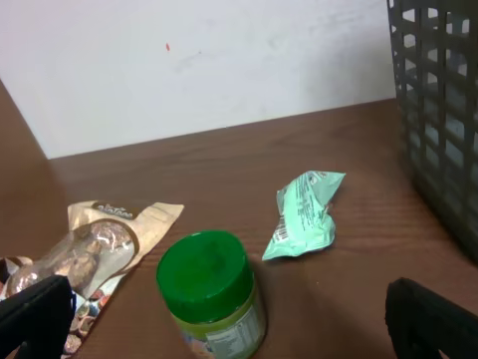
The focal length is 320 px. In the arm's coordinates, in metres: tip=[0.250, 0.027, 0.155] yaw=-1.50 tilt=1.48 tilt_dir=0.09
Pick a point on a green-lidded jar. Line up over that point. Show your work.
Green-lidded jar: pixel (207, 284)
Where the gripper would land: below the picture
Offset right in the picture ≈ -0.033 m
Offset up in the picture ≈ 0.081 m
Picture right, in the arm's axes = (cos(yaw), sin(yaw)) = (cos(-1.50), sin(-1.50)) = (0.071, -0.997)
Picture up, in the arm's axes = (-sin(yaw), cos(yaw)) = (0.997, 0.071)
Move = offset right · picture right + offset up · picture up = -0.033 · (0.071, -0.997) + 0.081 · (0.997, 0.071) = (0.078, 0.039) m
Target = tip + move = (0.250, 0.027) + (0.078, 0.039) = (0.328, 0.066) m
Distance to move = √(0.078² + 0.039²) = 0.087 m
Already lined up (within 0.02 m)? 0.087 ≥ 0.02, so no
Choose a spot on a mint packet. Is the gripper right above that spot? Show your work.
Mint packet: pixel (304, 232)
Where the gripper would land: below the picture
Offset right in the picture ≈ 0.040 m
Offset up in the picture ≈ 0.161 m
Picture right, in the arm's axes = (cos(yaw), sin(yaw)) = (cos(-1.50), sin(-1.50)) = (0.071, -0.997)
Picture up, in the arm's axes = (-sin(yaw), cos(yaw)) = (0.997, 0.071)
Move = offset right · picture right + offset up · picture up = 0.040 · (0.071, -0.997) + 0.161 · (0.997, 0.071) = (0.163, -0.028) m
Target = tip + move = (0.250, 0.027) + (0.163, -0.028) = (0.413, -0.001) m
Distance to move = √(0.163² + (-0.028)²) = 0.165 m
Lined up (within 0.02 m)? 0.165 ≥ 0.02, so no
